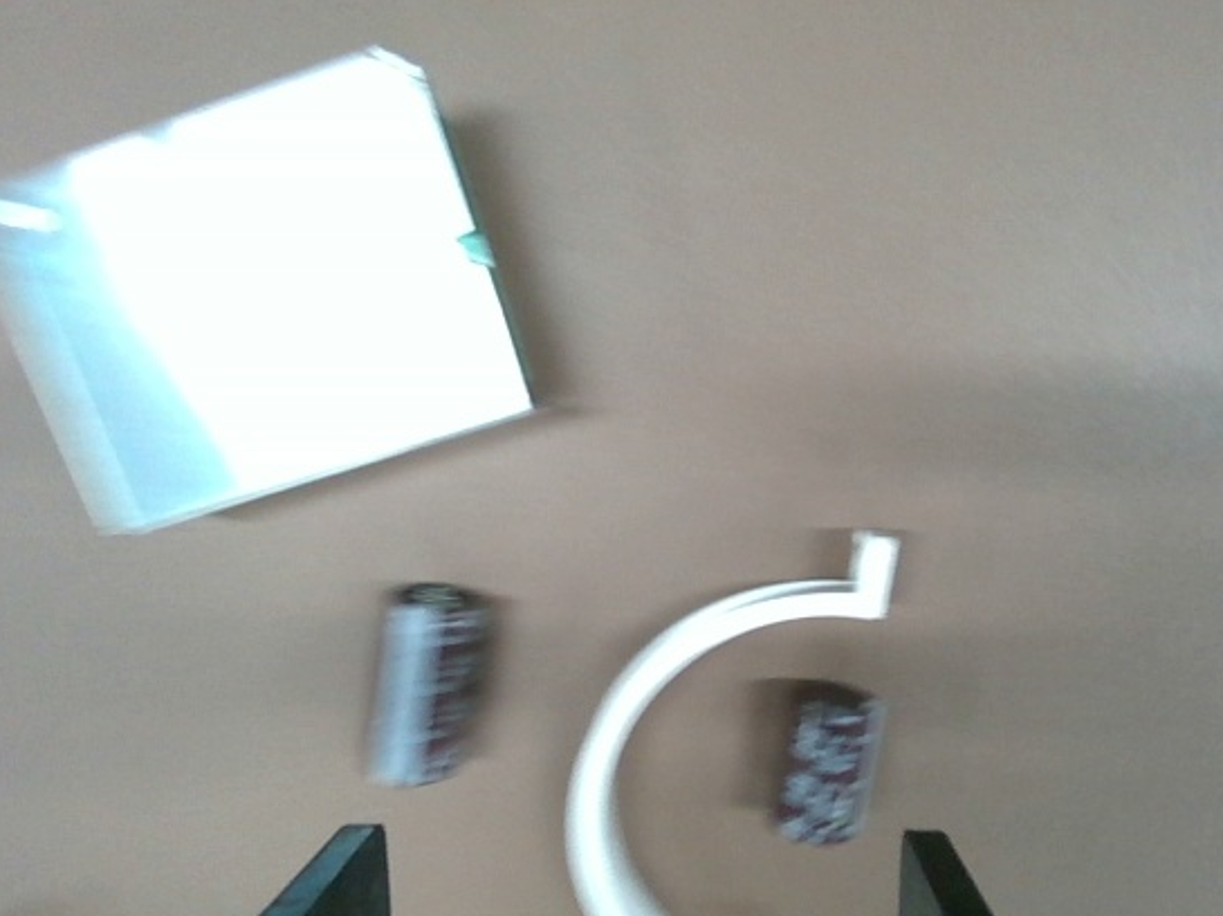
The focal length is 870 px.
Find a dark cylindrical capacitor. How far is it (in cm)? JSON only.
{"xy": [438, 625], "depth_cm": 27.2}
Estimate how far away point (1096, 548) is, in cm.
28.6
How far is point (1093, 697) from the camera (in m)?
0.297
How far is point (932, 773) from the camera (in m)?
0.305
